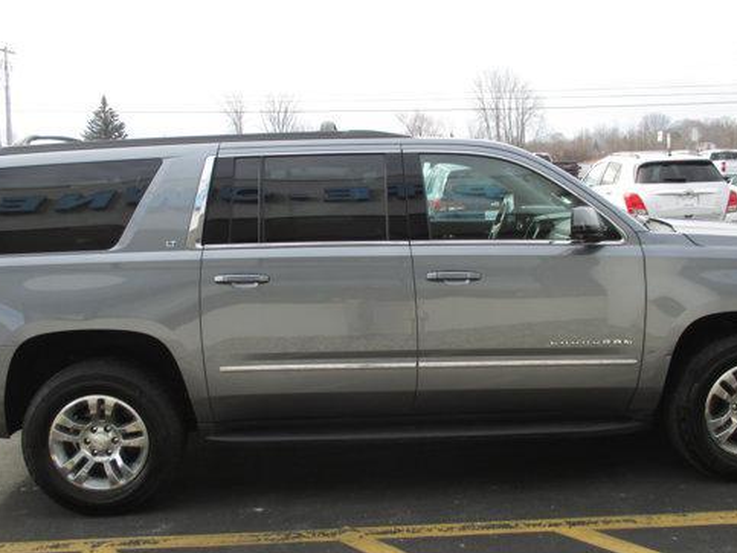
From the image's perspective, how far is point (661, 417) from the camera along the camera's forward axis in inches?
165

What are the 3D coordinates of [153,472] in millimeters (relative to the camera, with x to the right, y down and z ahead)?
(-1090, 994, 4018)

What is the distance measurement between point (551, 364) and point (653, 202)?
25.1 feet

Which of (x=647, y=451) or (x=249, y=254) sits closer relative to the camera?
(x=249, y=254)

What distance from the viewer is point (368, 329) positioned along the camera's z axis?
3.88 metres

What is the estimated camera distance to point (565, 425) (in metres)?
4.04

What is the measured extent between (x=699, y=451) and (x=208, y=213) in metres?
2.83

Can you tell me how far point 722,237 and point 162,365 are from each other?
302 cm

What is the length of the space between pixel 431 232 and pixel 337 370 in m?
0.84

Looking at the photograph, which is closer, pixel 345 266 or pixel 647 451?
pixel 345 266

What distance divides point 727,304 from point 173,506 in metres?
3.07

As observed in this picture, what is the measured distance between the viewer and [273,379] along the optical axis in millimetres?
3924

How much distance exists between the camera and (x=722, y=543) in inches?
139

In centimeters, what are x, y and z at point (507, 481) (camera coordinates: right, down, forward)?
(77, 114, 434)

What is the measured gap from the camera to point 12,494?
4446mm

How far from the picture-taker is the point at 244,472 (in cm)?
464

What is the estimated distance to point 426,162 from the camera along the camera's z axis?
13.3ft

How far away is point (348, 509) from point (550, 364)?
1.28 m

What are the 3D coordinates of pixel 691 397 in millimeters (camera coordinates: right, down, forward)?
(1664, 624, 3987)

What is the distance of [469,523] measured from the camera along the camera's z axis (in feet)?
12.6

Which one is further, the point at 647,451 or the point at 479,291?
the point at 647,451
